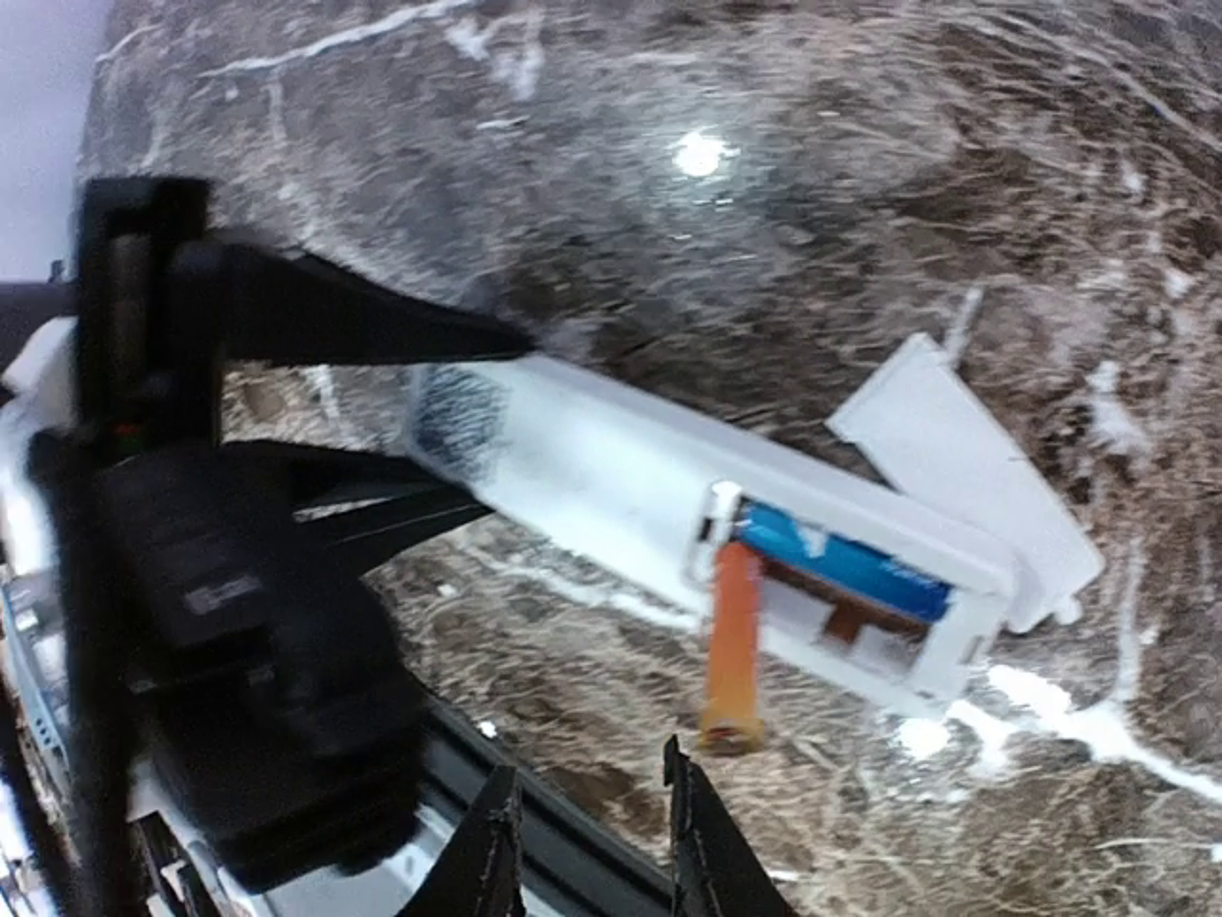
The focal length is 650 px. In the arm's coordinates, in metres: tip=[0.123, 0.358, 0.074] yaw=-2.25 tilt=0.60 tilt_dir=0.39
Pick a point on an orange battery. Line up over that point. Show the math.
Orange battery: at (736, 679)
Spot straight below the gripper: (738, 637)
Error right in the picture ≈ 0.014 m
Error up in the picture ≈ 0.015 m, ignoring height (the point only appears below the landing spot because of the viewpoint)
Picture right, in the arm's axes = (cos(yaw), sin(yaw)) = (cos(-2.25), sin(-2.25)) = (-0.628, -0.778)
Picture up, in the arm's axes = (-sin(yaw), cos(yaw)) = (0.778, -0.628)
Move = error right × picture right + error up × picture up = 0.014 × (-0.628, -0.778) + 0.015 × (0.778, -0.628) = (0.003, -0.020) m
Goal = tip + move = (0.123, 0.358) + (0.003, -0.020) = (0.126, 0.338) m
Distance to move = √(0.003² + (-0.020)²) = 0.02022 m
Lined up already (within 0.02 m)? 0.02022 ≥ 0.02, so no
